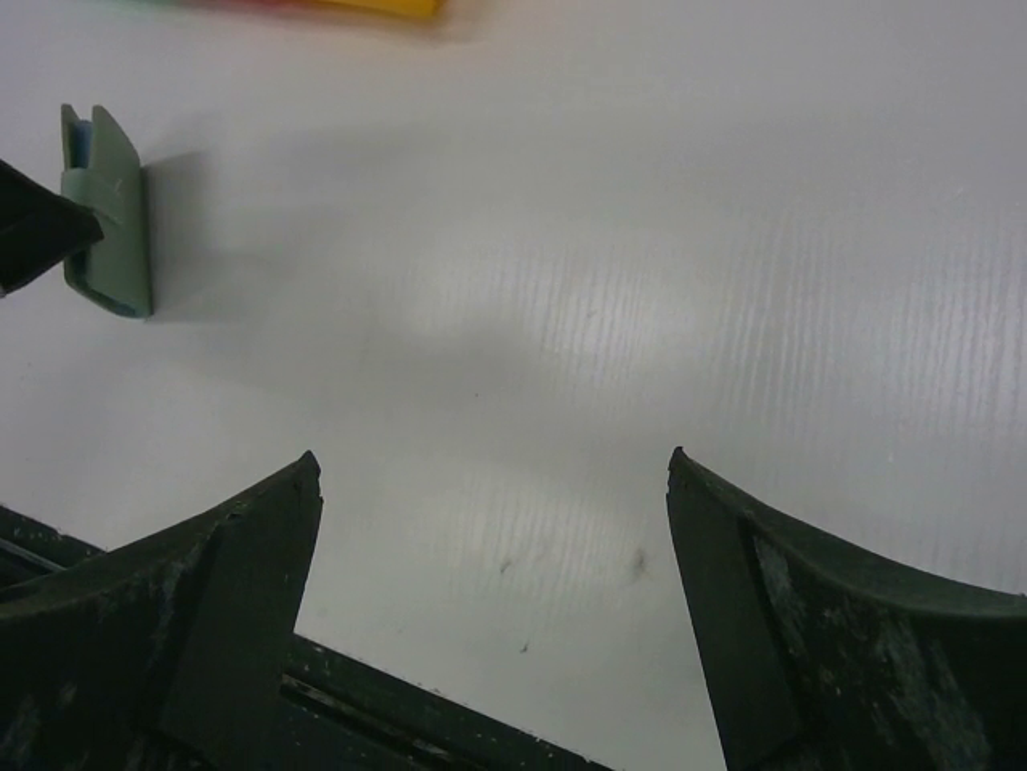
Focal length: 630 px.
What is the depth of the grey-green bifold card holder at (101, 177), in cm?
37.4
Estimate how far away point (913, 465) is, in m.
0.22
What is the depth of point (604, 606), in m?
0.26
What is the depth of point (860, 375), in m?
0.23
